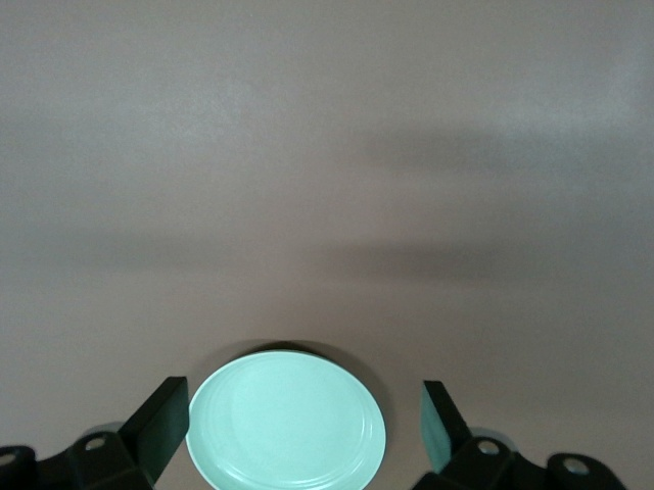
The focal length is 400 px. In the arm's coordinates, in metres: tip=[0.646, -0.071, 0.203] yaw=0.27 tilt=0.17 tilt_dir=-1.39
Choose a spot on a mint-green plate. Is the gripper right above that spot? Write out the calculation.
Mint-green plate: at (284, 421)
Going straight down, the gripper lands at: (321, 259)
Error right in the picture ≈ -0.045 m
Error up in the picture ≈ -0.176 m
Picture right, in the arm's axes = (cos(yaw), sin(yaw)) = (cos(0.27), sin(0.27)) = (0.964, 0.267)
Picture up, in the arm's axes = (-sin(yaw), cos(yaw)) = (-0.267, 0.964)
Move = error right · picture right + error up · picture up = -0.045 · (0.964, 0.267) + (-0.176) · (-0.267, 0.964) = (0.004, -0.182) m
Goal = tip + move = (0.646, -0.071) + (0.004, -0.182) = (0.650, -0.253) m
Distance to move = √(0.004² + (-0.182)²) = 0.182 m
Lined up (within 0.02 m)? 0.182 ≥ 0.02, so no
